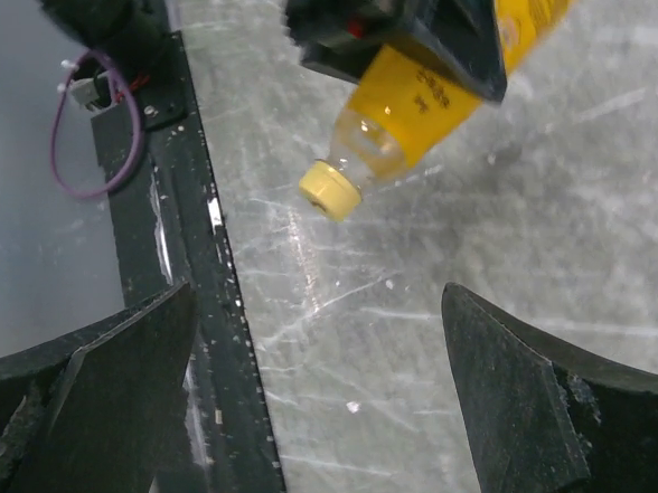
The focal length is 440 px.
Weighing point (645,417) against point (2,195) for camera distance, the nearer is point (645,417).
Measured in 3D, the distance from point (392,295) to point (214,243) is 180 mm.
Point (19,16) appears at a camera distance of 571 mm.
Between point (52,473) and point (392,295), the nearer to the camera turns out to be point (52,473).
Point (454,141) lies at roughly 396 mm from the camera.
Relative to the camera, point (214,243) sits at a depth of 431 mm.
